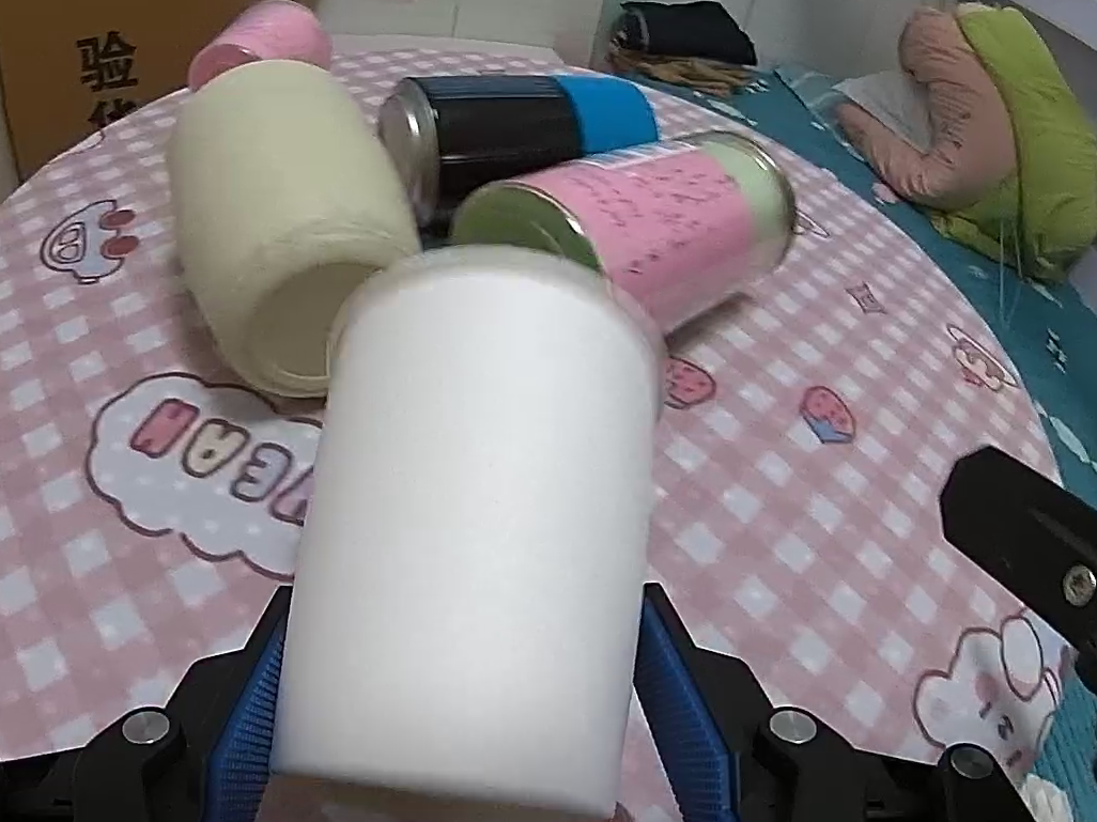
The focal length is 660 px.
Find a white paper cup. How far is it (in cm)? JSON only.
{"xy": [464, 613], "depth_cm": 8.5}
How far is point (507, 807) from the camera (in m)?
0.079
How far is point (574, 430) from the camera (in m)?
0.100
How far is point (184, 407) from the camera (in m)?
0.193
